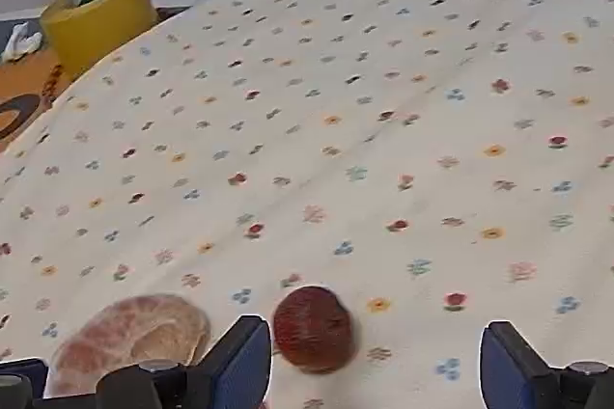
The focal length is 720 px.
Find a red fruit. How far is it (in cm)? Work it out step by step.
Location: (311, 324)
Opposite edges: (313, 286), (313, 372)
Size in the image = 372 - 286 = 86 px
Physical size ≈ 2.7 cm
Distance = focal length × physical size / size in the image = 720 × 2.7 / 86 = 22.6 cm
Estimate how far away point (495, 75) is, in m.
0.321
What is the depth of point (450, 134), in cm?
30.1
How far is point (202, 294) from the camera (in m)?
0.263
